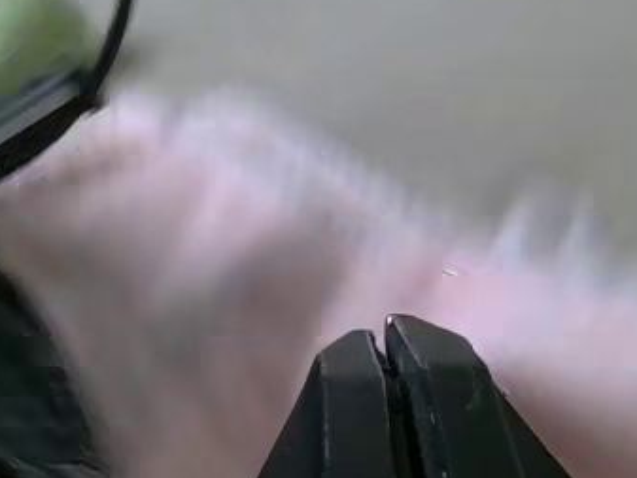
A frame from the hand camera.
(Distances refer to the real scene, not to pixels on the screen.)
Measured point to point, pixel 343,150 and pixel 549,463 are 18.4 centimeters apart.
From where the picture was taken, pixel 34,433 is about 13.2 centimeters away.
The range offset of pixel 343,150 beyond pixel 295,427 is 17.1 centimeters.
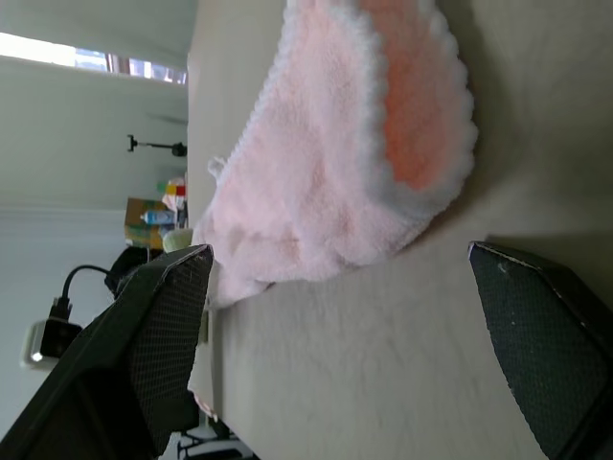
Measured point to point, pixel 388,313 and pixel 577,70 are 9.0 centimeters apart.
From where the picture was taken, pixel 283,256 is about 19.0 centimeters away.
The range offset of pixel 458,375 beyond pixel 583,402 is 4.3 centimeters.
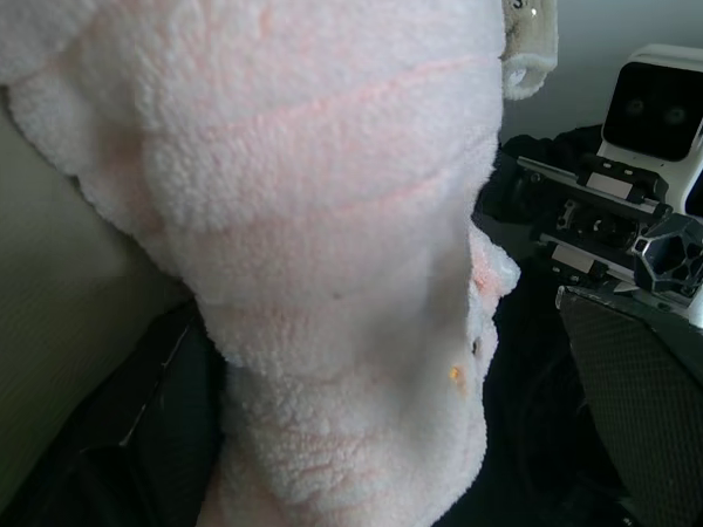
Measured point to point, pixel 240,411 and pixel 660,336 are 6.9 centimeters apart.
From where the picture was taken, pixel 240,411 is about 7.8 centimeters away.
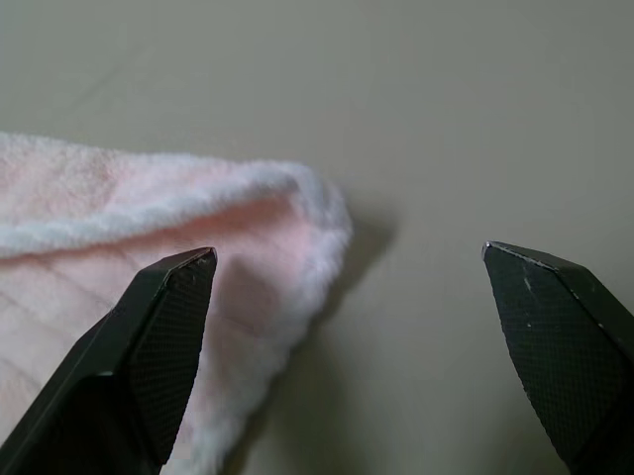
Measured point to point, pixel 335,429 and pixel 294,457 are 1.2 centimeters apart.
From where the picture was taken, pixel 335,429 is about 10.1 centimeters away.
